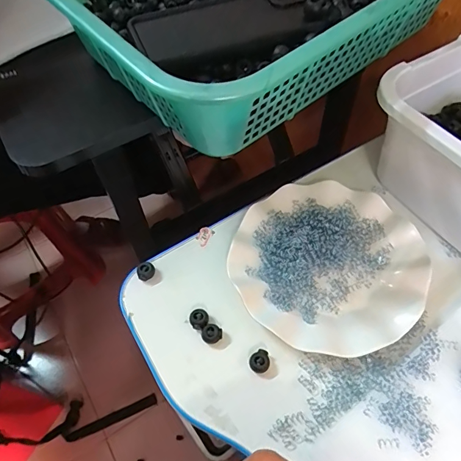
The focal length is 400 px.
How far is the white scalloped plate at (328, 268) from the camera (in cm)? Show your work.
Endpoints: (226, 268), (432, 268)
Actual size ≈ 20.4 cm
Apparent size = 432 − 226 = 206 px
Distance from the camera = focal length × actual size / apparent size = 400 × 20.4 / 206 = 39.6 cm
